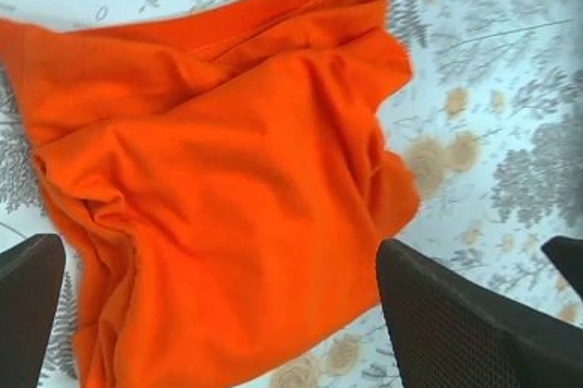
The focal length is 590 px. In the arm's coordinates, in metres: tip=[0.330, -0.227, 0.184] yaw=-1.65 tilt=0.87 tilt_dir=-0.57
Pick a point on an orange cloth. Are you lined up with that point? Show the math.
Orange cloth: at (224, 185)
Going straight down, the gripper lands at: (79, 186)
Gap right in the image ≈ 0.072 m
Gap up in the image ≈ -0.004 m
Image right, in the arm's axes = (cos(yaw), sin(yaw)) = (cos(-1.65), sin(-1.65)) = (-0.079, -0.997)
Image up, in the arm's axes = (-sin(yaw), cos(yaw)) = (0.997, -0.079)
Move = gap right × image right + gap up × image up = 0.072 × (-0.079, -0.997) + (-0.004) × (0.997, -0.079) = (-0.010, -0.071) m
New position = tip + move = (0.330, -0.227) + (-0.010, -0.071) = (0.320, -0.298) m
Length of the move = √((-0.010)² + (-0.071)²) = 0.072 m
Lined up (within 0.02 m)? 0.072 ≥ 0.02, so no
